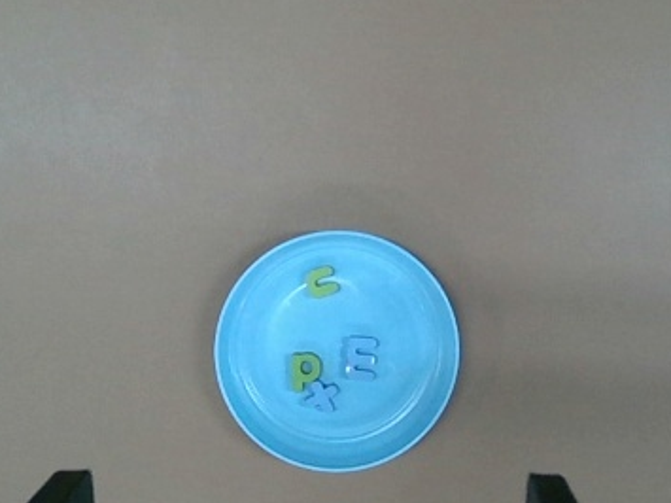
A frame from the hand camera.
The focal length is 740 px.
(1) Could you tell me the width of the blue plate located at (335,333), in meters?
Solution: About 0.199 m
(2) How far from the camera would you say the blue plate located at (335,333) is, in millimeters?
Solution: About 617 mm
